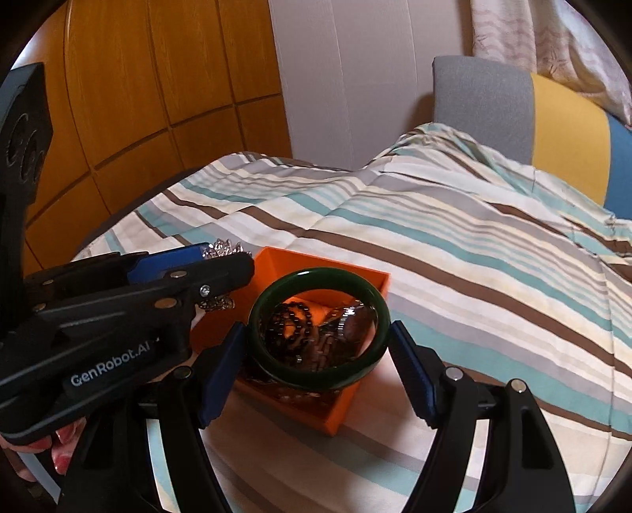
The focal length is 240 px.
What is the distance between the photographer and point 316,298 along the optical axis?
0.203 m

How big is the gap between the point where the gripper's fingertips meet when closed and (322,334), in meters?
0.028

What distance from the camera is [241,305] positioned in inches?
6.96

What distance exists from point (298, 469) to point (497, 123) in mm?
942

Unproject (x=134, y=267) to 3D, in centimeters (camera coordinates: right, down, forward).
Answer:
(-9.6, 0.1, 10.3)

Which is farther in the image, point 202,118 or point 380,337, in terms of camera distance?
point 202,118

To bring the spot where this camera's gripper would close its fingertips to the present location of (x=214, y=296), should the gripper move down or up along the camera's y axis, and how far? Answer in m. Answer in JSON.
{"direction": "up", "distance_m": 0.023}

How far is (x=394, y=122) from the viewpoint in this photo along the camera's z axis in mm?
1020

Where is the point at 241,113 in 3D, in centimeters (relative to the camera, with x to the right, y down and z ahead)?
(-39.1, -80.3, 106.0)

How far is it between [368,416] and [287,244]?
0.661ft

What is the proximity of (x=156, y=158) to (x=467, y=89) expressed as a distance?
1.216 m

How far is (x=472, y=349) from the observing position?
0.502 feet

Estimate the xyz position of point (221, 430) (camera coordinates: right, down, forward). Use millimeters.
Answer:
(-65, 115, 130)

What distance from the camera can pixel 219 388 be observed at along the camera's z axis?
7.6 cm

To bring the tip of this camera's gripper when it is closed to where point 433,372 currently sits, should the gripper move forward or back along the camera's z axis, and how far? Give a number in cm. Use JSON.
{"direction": "back", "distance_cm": 5.6}

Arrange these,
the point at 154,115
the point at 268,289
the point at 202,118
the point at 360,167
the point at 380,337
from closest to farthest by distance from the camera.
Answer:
the point at 380,337, the point at 268,289, the point at 154,115, the point at 202,118, the point at 360,167

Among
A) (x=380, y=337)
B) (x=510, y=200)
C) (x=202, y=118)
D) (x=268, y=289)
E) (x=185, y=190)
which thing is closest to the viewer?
(x=380, y=337)

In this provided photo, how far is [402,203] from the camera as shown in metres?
0.304

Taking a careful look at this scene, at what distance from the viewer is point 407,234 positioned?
10.14 inches

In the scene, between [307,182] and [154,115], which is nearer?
[307,182]

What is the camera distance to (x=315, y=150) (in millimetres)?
1415

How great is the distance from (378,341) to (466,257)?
187 mm

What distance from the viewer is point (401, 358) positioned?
0.095 m

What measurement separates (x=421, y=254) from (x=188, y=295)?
0.724 feet

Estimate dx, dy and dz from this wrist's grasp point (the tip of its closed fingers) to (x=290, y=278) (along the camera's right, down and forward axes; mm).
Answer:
(-15, -29, 6)

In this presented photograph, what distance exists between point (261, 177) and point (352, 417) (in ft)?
1.425
